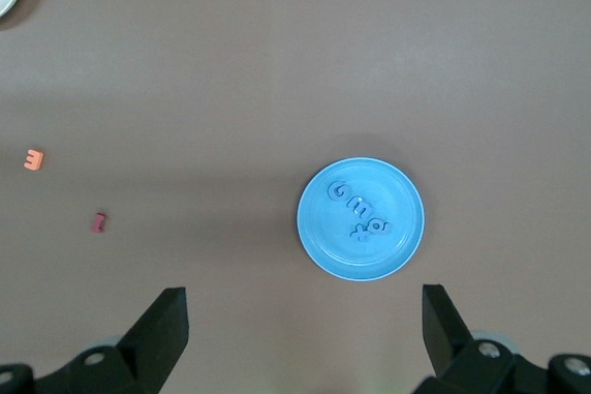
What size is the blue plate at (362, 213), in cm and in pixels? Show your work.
Physical span ≈ 19.7 cm
Edges: (298, 219), (424, 219)
Apparent span = 424 - 298 = 126 px
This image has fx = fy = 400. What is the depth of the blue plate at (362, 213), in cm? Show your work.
Depth = focal length × physical span / apparent span = 400 × 19.7 / 126 = 62.5 cm
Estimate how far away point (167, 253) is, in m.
0.665
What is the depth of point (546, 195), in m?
0.633
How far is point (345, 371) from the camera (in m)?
0.675
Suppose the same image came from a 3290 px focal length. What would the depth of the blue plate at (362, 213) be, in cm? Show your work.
Depth = focal length × physical span / apparent span = 3290 × 19.7 / 126 = 514.4 cm
